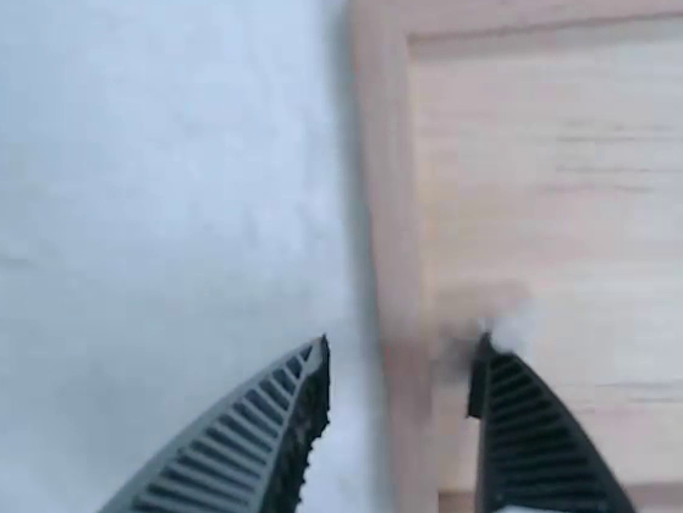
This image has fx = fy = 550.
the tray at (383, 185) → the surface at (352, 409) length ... 0.053 m
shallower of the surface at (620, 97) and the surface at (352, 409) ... the surface at (620, 97)
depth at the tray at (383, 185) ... 0.114 m
